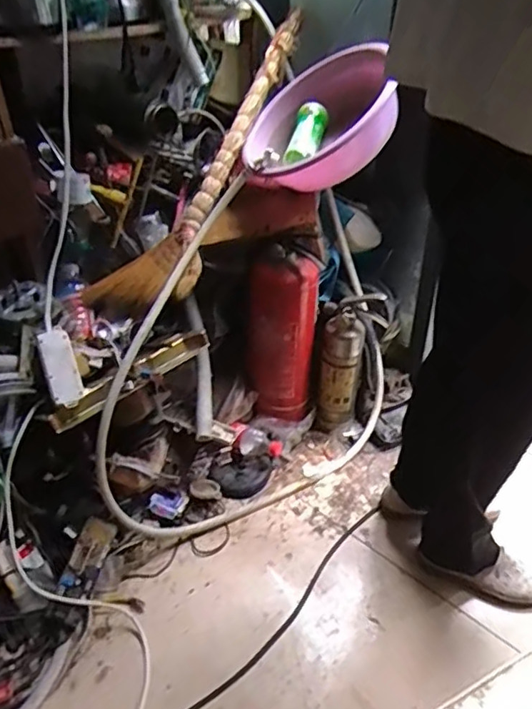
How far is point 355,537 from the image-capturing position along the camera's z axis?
1.143 m

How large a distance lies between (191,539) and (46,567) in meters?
0.268

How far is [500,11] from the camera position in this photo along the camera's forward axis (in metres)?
0.538

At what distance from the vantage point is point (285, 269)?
1.160 m

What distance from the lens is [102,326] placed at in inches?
45.80

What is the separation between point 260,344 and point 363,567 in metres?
0.493

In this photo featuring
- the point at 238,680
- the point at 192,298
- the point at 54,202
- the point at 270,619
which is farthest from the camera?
the point at 192,298

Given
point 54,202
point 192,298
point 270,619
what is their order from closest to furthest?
point 270,619 < point 54,202 < point 192,298

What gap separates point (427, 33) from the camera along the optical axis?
61.5 centimetres

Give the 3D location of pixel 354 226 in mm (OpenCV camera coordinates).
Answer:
(208, -301, 1338)

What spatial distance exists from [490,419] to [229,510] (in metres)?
0.585

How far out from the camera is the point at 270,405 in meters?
1.334

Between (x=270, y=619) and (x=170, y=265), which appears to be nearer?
(x=270, y=619)

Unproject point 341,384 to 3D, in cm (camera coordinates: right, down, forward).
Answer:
(17.3, 6.8, 130.4)

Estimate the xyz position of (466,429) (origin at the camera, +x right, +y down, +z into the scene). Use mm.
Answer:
(316, 117, 898)

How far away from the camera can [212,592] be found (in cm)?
105.5

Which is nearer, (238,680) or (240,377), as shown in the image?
(238,680)

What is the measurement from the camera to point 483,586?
3.377 ft

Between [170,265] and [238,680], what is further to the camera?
[170,265]

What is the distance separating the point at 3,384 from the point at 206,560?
0.498 meters

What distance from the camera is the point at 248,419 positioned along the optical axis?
1.335 m

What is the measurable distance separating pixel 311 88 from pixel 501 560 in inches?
40.88

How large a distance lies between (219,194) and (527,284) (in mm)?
681
